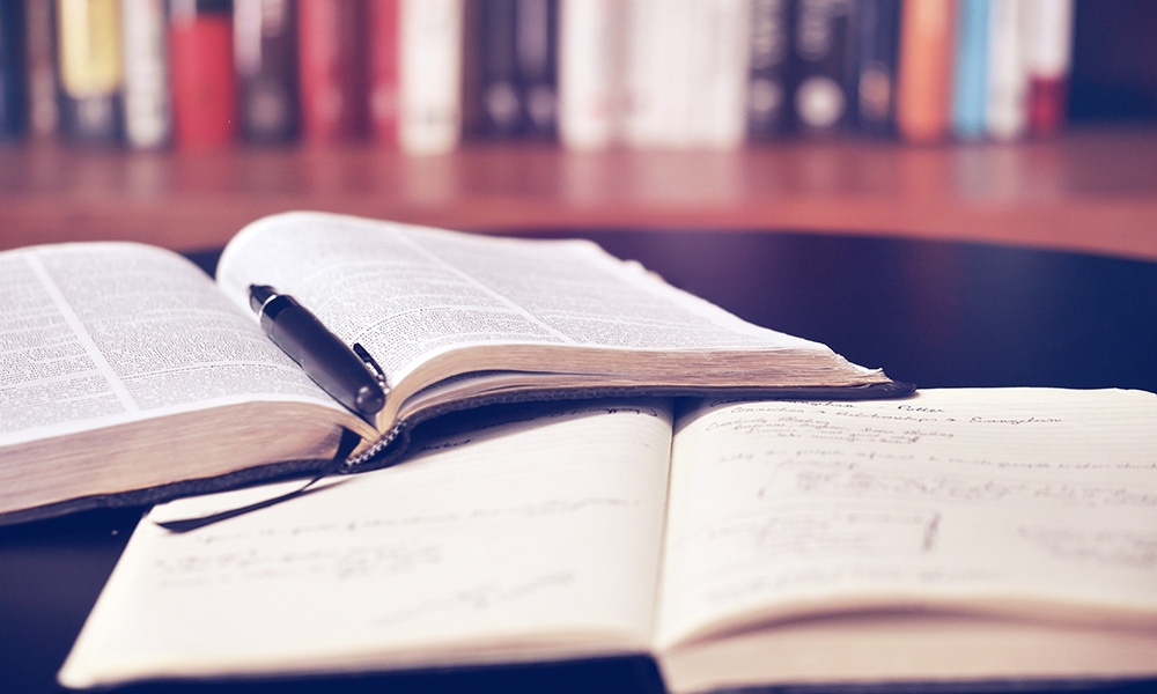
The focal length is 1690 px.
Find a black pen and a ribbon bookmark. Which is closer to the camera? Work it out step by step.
Black pen: at (318, 351), depth ≈ 50.5 cm
Ribbon bookmark: at (219, 516), depth ≈ 45.3 cm
Depths: 45.3 < 50.5
Closer to the camera: ribbon bookmark
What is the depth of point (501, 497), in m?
0.454
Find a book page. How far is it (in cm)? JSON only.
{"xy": [472, 292], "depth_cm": 55.5}
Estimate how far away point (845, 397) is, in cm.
51.5
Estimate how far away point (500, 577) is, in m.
0.413
